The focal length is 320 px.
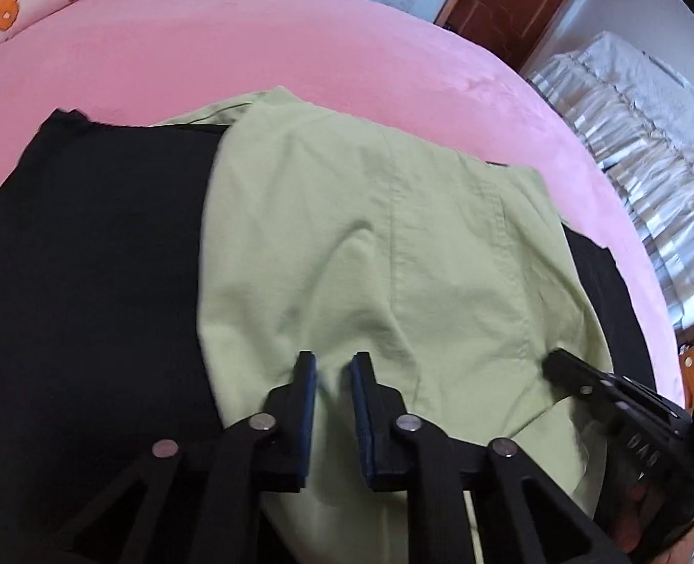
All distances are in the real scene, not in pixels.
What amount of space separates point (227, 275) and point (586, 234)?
39.0cm

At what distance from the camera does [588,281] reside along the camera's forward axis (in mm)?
224

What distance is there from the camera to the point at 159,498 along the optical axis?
4.2 centimetres

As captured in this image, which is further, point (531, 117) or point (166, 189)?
point (531, 117)

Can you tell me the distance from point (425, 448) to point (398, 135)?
0.594ft

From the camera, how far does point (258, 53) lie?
245 millimetres

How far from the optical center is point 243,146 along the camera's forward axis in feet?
0.46

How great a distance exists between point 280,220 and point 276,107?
9.1 centimetres

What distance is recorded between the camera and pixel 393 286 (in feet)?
0.42

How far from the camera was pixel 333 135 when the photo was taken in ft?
0.54

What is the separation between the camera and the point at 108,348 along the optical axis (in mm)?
81

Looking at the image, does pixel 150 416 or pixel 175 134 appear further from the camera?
pixel 175 134

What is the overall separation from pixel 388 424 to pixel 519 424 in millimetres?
98

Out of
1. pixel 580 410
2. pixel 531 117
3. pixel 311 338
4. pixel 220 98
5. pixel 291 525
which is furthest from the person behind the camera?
pixel 531 117

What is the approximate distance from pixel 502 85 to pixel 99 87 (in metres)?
0.78

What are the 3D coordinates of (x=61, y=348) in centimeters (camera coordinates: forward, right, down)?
(7.2, -9.7, 2.3)

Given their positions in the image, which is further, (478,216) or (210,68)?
(210,68)

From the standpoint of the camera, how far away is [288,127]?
157mm

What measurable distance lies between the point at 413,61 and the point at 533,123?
0.27 metres

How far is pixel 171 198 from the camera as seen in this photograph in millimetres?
120

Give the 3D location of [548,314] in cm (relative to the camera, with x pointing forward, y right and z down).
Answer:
(15.8, 11.9, 1.9)

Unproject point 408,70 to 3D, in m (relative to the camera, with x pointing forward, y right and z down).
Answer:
(0.351, 0.088, -0.284)

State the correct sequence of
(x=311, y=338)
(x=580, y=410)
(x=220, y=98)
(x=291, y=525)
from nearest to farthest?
(x=291, y=525) → (x=311, y=338) → (x=580, y=410) → (x=220, y=98)
